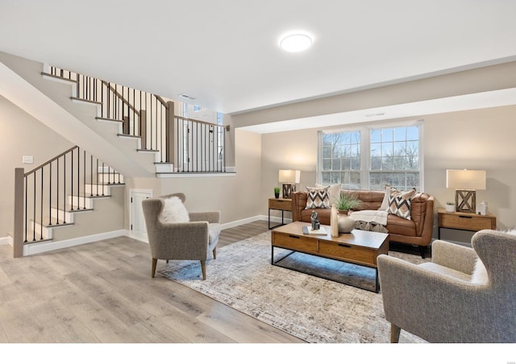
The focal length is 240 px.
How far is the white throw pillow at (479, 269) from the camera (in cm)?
132.0
